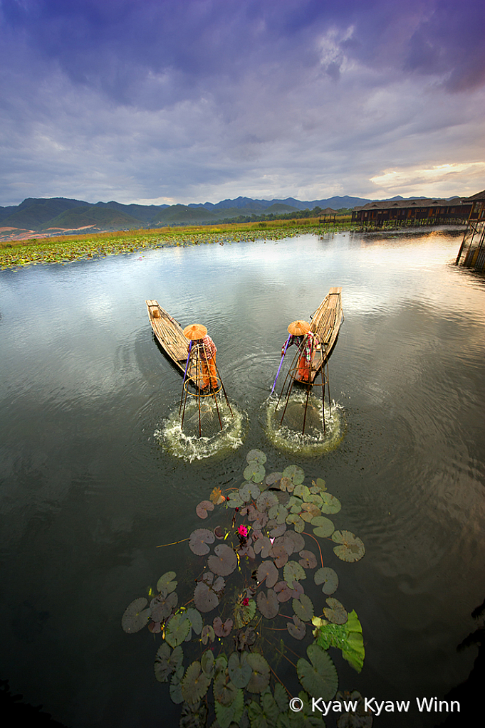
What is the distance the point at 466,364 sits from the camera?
10867mm

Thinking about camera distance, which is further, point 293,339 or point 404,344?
point 404,344

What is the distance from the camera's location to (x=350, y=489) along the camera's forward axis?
21.3ft

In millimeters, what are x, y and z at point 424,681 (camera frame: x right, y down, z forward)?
(2789, 4858, 3820)

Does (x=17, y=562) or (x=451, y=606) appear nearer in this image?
(x=451, y=606)

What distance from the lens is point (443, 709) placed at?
11.9 ft

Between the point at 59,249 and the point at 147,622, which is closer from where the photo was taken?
the point at 147,622

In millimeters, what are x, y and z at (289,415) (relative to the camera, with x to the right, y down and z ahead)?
(1623, 1795, 8625)

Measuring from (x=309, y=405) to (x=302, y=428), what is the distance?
42.8 inches

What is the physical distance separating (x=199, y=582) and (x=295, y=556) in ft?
6.47

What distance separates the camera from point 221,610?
4504 millimetres

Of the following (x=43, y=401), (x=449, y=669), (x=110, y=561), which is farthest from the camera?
(x=43, y=401)

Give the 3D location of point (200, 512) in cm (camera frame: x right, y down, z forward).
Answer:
(-102, 360, 607)

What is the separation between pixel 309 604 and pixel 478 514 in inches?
180

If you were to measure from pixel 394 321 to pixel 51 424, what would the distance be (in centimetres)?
1767

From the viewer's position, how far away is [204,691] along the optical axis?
12.1ft

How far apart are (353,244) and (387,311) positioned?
3267 centimetres

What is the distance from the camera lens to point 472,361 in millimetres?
11055

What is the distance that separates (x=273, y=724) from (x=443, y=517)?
5077 mm

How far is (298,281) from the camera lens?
76.7 ft

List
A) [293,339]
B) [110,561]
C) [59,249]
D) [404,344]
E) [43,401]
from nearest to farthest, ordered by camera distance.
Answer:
[110,561] < [293,339] < [43,401] < [404,344] < [59,249]

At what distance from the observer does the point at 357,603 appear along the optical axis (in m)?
4.60

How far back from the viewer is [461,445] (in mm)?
7391
